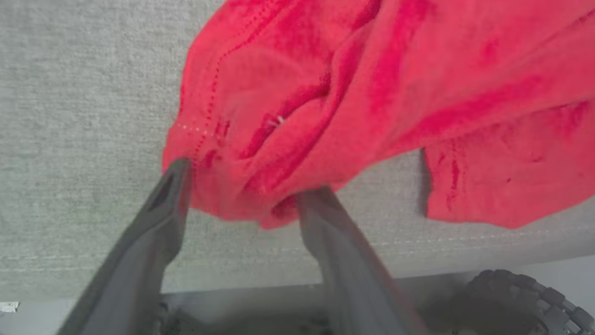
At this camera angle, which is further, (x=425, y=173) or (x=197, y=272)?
(x=425, y=173)

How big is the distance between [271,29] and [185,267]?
10.9 cm

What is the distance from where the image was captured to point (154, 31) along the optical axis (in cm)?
10.8

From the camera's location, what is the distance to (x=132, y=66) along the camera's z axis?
0.11 metres

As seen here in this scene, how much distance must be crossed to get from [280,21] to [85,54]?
7.5 cm

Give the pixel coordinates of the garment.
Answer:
(360,52)

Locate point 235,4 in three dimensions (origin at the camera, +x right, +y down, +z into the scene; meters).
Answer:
(-0.024, -0.062, 0.111)

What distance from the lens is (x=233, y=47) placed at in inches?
4.36

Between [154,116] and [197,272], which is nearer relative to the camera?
[154,116]

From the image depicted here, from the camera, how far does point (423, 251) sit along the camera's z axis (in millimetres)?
175

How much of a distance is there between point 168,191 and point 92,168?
0.05 meters

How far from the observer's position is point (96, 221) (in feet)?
0.37

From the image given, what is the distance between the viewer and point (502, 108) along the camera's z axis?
0.12 m

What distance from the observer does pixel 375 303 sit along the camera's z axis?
0.07 metres

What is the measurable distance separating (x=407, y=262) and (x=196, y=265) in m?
0.11

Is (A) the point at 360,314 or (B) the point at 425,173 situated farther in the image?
(B) the point at 425,173

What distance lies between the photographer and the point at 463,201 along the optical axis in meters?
0.16

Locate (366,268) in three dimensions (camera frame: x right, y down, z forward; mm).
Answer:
(15, 22, 70)
